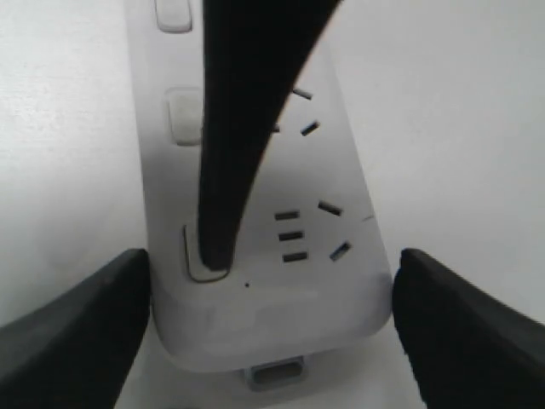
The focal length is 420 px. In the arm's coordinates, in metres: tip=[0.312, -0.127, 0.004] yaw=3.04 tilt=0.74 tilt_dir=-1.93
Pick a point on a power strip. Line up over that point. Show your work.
Power strip: pixel (281, 298)
Spot straight below the gripper: (276, 297)
Offset right in the picture ~ -0.001 m
Offset up in the picture ~ 0.000 m
Picture right, in the arm's axes = (cos(yaw), sin(yaw)) = (cos(3.04), sin(3.04)) = (-0.995, 0.101)
Picture up, in the arm's axes = (-sin(yaw), cos(yaw)) = (-0.101, -0.995)
Move = offset right * picture right + offset up * picture up = -0.001 * (-0.995, 0.101) + 0.000 * (-0.101, -0.995) = (0.001, 0.000) m
Goal = tip + move = (0.312, -0.127) + (0.001, 0.000) = (0.313, -0.127) m
Distance to move = sqrt(0.001**2 + 0.000**2) = 0.001 m
Already lined up (within 0.02 m)? 0.001 < 0.02, so yes
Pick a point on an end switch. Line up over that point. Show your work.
End switch: pixel (192, 268)
Spot straight below the gripper: (276, 297)
Offset right in the picture ~ -0.025 m
Offset up in the picture ~ 0.007 m
Picture right, in the arm's axes = (cos(yaw), sin(yaw)) = (cos(3.04), sin(3.04)) = (-0.995, 0.101)
Picture up, in the arm's axes = (-sin(yaw), cos(yaw)) = (-0.101, -0.995)
Move = offset right * picture right + offset up * picture up = -0.025 * (-0.995, 0.101) + 0.007 * (-0.101, -0.995) = (0.024, -0.009) m
Goal = tip + move = (0.312, -0.127) + (0.024, -0.009) = (0.336, -0.136) m
Distance to move = sqrt(0.024**2 + (-0.009)**2) = 0.026 m
Already lined up (within 0.02 m)? 0.026 >= 0.02, so no
